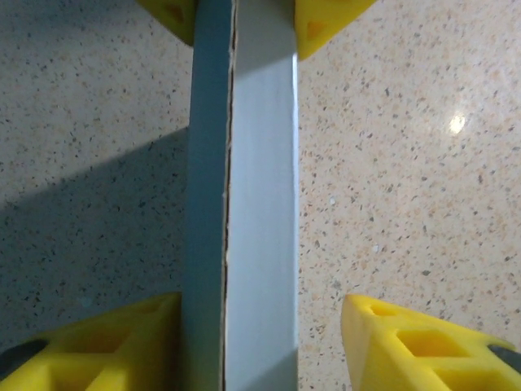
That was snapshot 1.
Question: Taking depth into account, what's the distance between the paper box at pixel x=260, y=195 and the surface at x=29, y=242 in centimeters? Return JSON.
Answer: {"estimate_cm": 21.1}

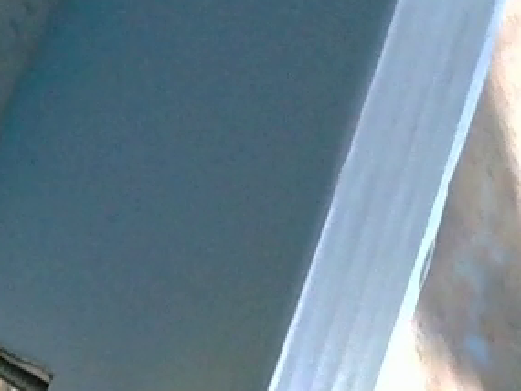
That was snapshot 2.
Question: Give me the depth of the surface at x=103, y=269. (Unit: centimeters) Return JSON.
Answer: {"estimate_cm": 12.8}

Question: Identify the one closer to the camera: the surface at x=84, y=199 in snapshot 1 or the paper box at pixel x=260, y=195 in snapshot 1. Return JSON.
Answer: {"estimate": "paper box at pixel x=260, y=195 in snapshot 1"}

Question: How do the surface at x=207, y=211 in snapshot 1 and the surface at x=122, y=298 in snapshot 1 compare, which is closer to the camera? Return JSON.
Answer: {"estimate": "surface at x=207, y=211 in snapshot 1"}

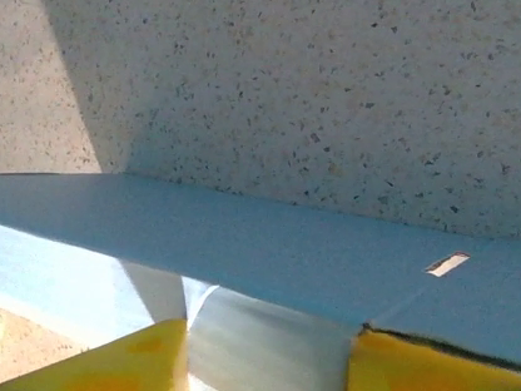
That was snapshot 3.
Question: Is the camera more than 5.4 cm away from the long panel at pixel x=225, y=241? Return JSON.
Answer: {"estimate": true}

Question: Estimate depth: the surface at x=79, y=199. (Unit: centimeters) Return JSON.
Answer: {"estimate_cm": 17.9}

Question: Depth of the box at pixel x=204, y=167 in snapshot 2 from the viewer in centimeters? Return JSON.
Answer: {"estimate_cm": 12.1}

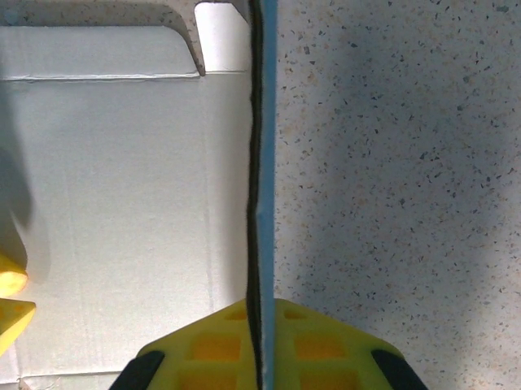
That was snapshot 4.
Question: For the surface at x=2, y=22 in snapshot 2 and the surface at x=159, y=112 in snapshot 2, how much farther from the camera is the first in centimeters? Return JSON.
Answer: {"estimate_cm": 5.3}

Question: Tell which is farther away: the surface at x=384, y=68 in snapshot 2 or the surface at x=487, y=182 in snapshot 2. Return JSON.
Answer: {"estimate": "surface at x=487, y=182 in snapshot 2"}

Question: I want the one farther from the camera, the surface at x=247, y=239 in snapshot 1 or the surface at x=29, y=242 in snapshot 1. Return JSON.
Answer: {"estimate": "surface at x=29, y=242 in snapshot 1"}

